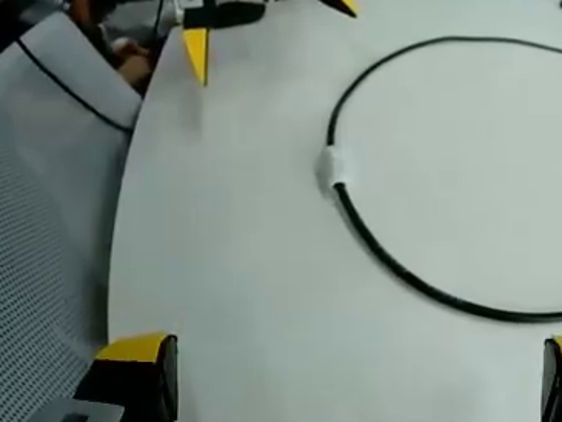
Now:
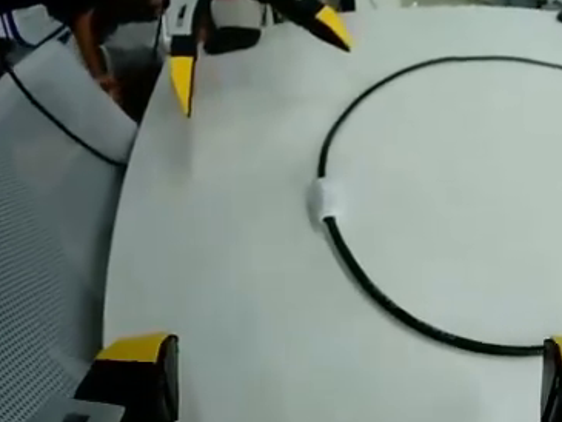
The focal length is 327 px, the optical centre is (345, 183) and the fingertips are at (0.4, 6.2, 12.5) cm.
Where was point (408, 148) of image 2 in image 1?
[415, 121]
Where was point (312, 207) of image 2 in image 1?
[322, 174]
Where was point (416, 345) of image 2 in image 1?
[425, 314]
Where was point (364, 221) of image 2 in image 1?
[371, 190]
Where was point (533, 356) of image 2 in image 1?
[538, 324]
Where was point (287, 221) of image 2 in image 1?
[295, 188]
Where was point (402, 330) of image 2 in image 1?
[413, 295]
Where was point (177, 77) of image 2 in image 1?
[191, 46]
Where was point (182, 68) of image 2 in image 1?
[196, 37]
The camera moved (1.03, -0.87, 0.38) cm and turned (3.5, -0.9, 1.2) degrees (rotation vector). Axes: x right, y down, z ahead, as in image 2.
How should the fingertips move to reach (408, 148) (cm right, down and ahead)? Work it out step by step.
In image 1: (415, 121)
Lens distortion: small
With the camera's turn undone = (415, 121) rotated by (-3.5, 0.9, -1.2) degrees = (419, 140)
Shift in x = 419 − 408 = 11 px
Pixels from centre = 419 − 345 = 74 px
Depth = (focal length × move right − pixels from centre × move ahead) / shift = (327 × 1.03 − 74 × 0.38) / 11 = (336.81 − 28.12) / 11 = 308.69 / 11 = 28.1 cm
Right of the camera = (x − centre x) × depth / focal length = (408 − 345) × 28.1 / 327 = 5.4 cm
Down from the camera = (y − centre y) × depth / focal length = (148 − 183) × 28.1 / 327 = -3.0 cm
Offset = (right, down, depth) − fingertips = (5.4, -3.0, 28.1) − (0.4, 6.2, 12.5) = (5.0, -9.2, 15.6) cm
If I closed now, would that point be between the fingertips? no
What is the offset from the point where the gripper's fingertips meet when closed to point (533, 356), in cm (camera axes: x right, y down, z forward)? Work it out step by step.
In image 1: (538, 324)
Lens distortion: too large to triangulate
Depth by eye ≈ 14.8 cm
Right of the camera ≈ 10.9 cm
Down from the camera ≈ 10.1 cm
Offset = (right, down, depth) − fingertips = (10.9, 10.1, 14.8) − (0.4, 6.2, 12.5) = (10.5, 3.9, 2.3) cm
If I closed now, would that point be between the fingertips? no
